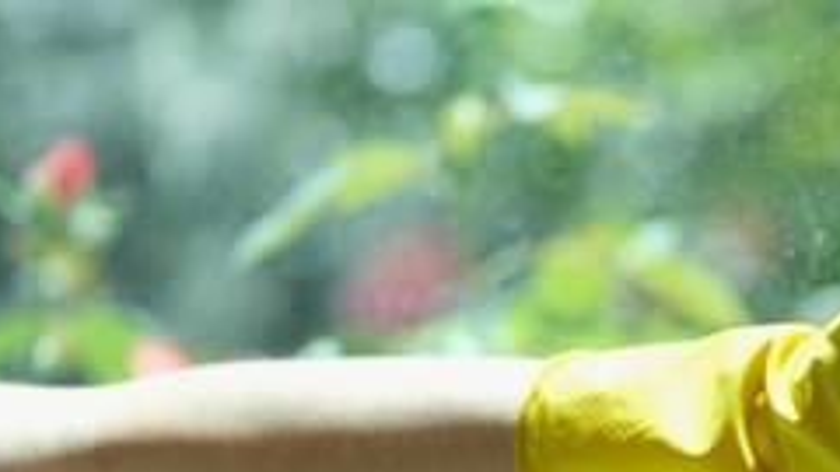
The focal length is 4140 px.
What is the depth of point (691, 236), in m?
1.683
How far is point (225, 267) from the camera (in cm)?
184.2
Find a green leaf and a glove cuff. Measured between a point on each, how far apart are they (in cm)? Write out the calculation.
Green leaf: at (330, 194), depth ≈ 180.4 cm
Glove cuff: at (680, 466), depth ≈ 132.6 cm
Gap across the image ≈ 22.2 cm
Depth gap = 180.4 - 132.6 = 47.8 cm
Distance = sqrt(gap across the image^2 + depth gap^2) = sqrt(22.2^2 + 47.8^2) = 52.7 cm
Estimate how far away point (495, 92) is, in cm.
175.2
